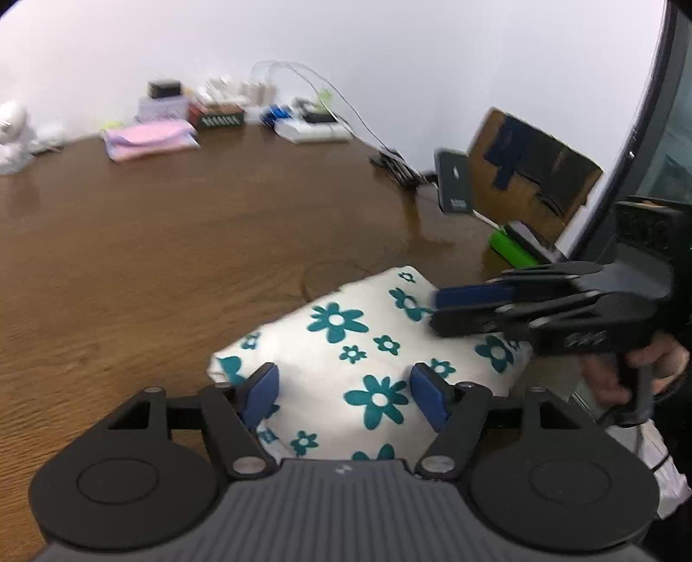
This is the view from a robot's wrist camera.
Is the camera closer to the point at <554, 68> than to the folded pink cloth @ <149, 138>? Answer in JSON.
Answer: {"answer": false}
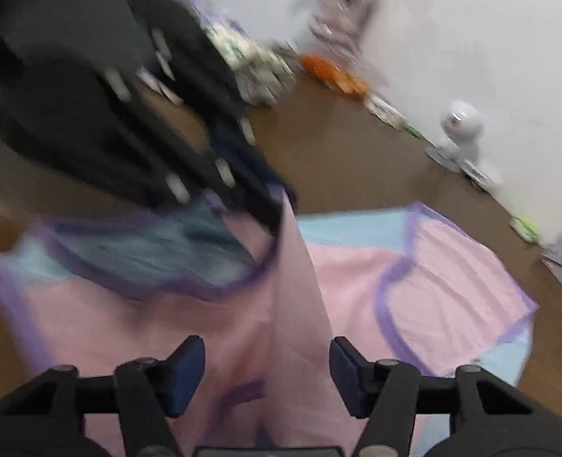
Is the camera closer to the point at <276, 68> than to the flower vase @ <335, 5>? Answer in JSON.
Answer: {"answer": true}
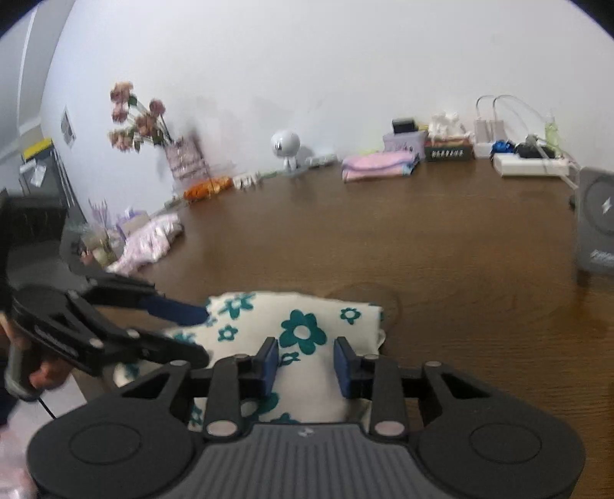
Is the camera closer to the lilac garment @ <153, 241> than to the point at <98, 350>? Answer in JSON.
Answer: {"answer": false}
